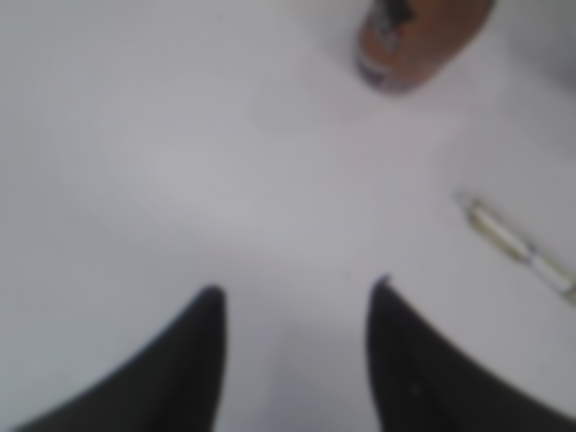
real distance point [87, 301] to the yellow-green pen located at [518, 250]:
274 mm
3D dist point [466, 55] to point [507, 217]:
115 mm
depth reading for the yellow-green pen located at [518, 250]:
295 mm
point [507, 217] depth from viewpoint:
304 mm
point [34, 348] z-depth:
270 mm
